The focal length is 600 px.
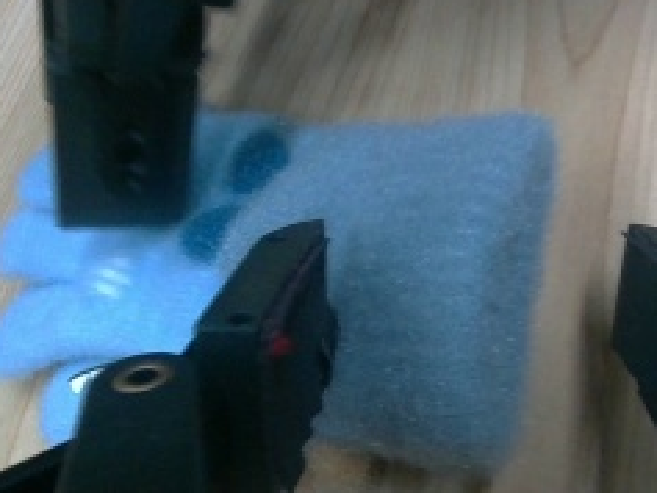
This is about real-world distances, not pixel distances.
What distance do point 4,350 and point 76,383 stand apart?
0.94 inches

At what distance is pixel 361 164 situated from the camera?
10.6 cm

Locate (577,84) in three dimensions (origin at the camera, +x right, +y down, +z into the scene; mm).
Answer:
(58, -38, 132)

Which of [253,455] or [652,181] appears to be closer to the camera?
[253,455]

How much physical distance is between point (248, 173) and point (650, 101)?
0.088m

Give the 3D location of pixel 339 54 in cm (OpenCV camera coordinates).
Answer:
(0.4, -5.3, 16.6)

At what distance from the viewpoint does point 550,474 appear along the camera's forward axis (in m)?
0.101

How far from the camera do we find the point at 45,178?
5.81 inches

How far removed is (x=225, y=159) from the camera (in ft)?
0.417

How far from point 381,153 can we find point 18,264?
91mm

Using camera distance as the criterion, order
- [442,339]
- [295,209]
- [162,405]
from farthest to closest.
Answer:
[295,209] → [442,339] → [162,405]

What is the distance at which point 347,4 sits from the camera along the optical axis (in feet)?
0.566

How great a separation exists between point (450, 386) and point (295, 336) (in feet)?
0.076

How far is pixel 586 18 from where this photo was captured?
0.456 feet

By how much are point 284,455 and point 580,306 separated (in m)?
0.067

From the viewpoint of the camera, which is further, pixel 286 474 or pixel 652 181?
pixel 652 181

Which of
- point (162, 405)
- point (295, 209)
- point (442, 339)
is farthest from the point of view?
point (295, 209)

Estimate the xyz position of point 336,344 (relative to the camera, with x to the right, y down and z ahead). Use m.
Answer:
(0.002, 0.015, 0.093)

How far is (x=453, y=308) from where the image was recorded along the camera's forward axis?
0.085 metres

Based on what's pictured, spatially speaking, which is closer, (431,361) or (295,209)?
(431,361)

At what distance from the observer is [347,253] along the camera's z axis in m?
0.098

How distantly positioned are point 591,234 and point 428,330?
5.1 cm

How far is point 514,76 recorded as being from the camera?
0.459 feet
